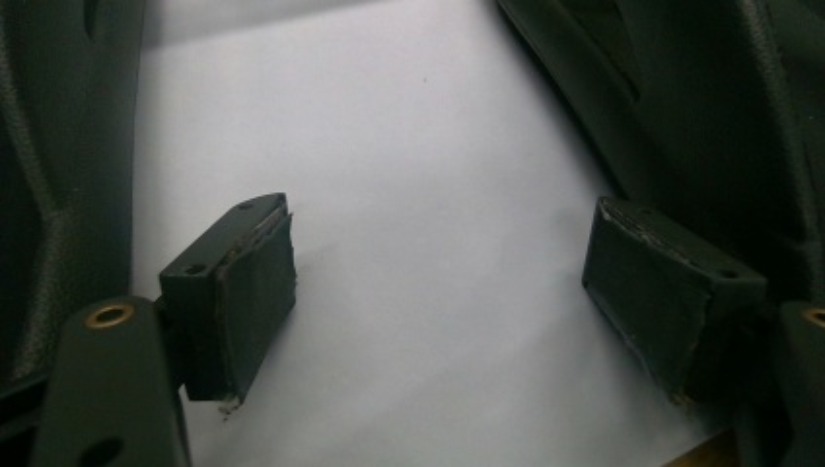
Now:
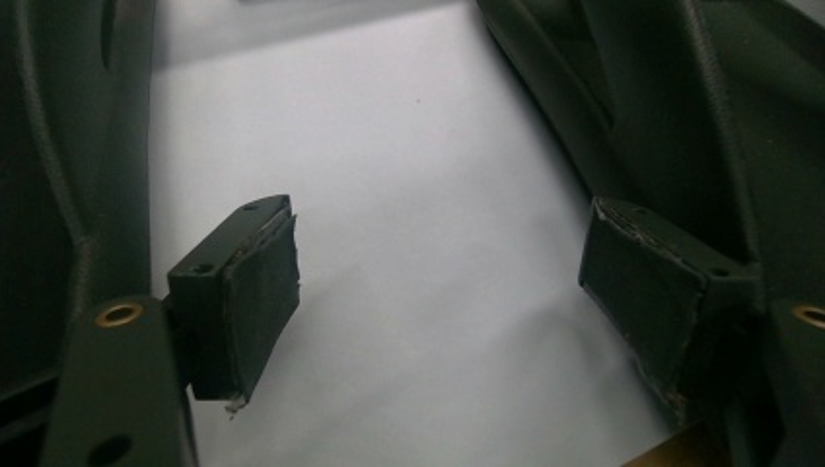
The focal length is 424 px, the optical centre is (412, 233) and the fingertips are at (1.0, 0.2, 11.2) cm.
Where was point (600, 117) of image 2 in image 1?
[624, 90]
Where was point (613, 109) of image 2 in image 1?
[640, 80]
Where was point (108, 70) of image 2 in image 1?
[90, 39]
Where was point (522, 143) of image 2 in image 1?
[537, 122]
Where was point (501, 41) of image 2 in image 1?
[512, 17]
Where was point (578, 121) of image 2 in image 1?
[599, 96]
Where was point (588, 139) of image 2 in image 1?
[610, 115]
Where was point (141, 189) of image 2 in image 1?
[123, 166]
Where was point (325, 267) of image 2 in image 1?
[322, 261]
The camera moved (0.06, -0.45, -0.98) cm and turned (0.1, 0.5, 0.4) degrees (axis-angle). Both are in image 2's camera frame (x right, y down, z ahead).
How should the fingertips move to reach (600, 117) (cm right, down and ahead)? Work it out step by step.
Same point in image 1: (624, 90)
Lens distortion: small
Corrected for the turn = (624, 90) rotated by (-0.1, -0.5, -0.4) degrees = (618, 90)
Parallax in y = 90 − 117 = -27 px
Pixels from centre = 90 − 233 = -143 px
Depth = (focal length × move down − pixels from centre × move ahead) ÷ parallax = (424 × (-0.45) − (-143) × (-0.98)) ÷ (-27) = (-190.8 − 140.14) ÷ (-27) = -330.94 ÷ (-27) = 12.3 cm
Right of the camera = (x − centre x) × depth ÷ focal length = (600 − 412) × 12.3 ÷ 424 = 5.5 cm
Down from the camera = (y − centre y) × depth ÷ focal length = (117 − 233) × 12.3 ÷ 424 = -3.4 cm
From the fingertips = (right, down, depth) − fingertips = (5.5, -3.4, 12.3) − (1.0, 0.2, 11.2) = (4.5, -3.6, 1.1) cm
Is that point where the fingertips would close? no
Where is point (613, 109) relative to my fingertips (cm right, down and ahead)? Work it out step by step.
Same point in image 1: (640, 80)
Lens distortion: small
Corrected for the turn = (640, 80) rotated by (-0.1, -0.5, -0.4) degrees = (634, 80)
Parallax in y = 80 − 109 = -29 px
Pixels from centre = 80 − 233 = -153 px
Depth = (focal length × move down − pixels from centre × move ahead) ÷ parallax = (424 × (-0.45) − (-153) × (-0.98)) ÷ (-29) = (-190.8 − 149.94) ÷ (-29) = -340.74 ÷ (-29) = 11.7 cm
Right of the camera = (x − centre x) × depth ÷ focal length = (613 − 412) × 11.7 ÷ 424 = 5.5 cm
Down from the camera = (y − centre y) × depth ÷ focal length = (109 − 233) × 11.7 ÷ 424 = -3.4 cm
From the fingertips = (right, down, depth) − fingertips = (5.5, -3.4, 11.7) − (1.0, 0.2, 11.2) = (4.5, -3.6, 0.5) cm
Is that point where the fingertips would close? no
